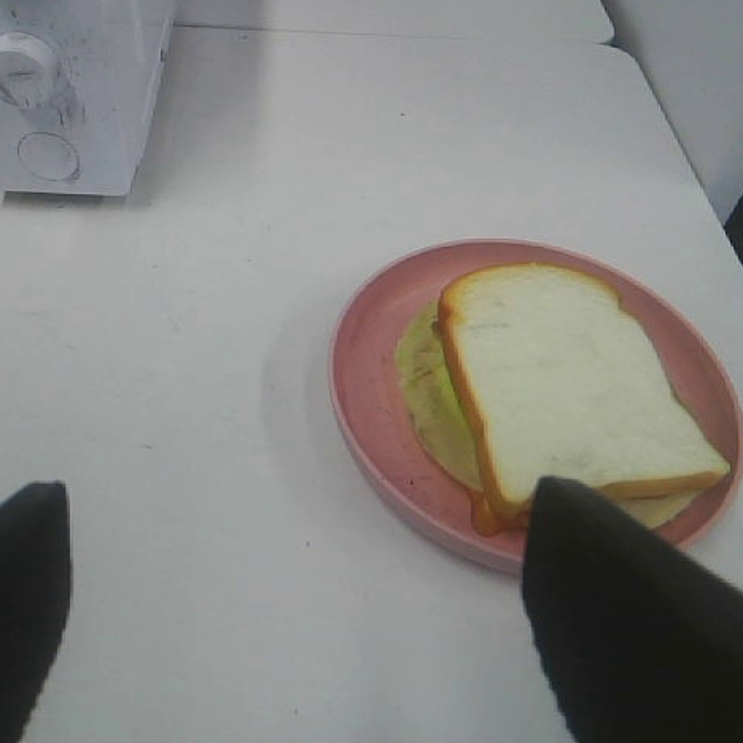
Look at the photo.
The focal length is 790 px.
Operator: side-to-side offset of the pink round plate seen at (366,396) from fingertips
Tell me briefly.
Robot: About 4.2 centimetres to the right.
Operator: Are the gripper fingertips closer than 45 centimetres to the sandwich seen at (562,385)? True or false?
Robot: True.
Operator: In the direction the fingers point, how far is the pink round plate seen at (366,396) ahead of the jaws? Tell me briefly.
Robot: 28.2 centimetres from the fingertips.
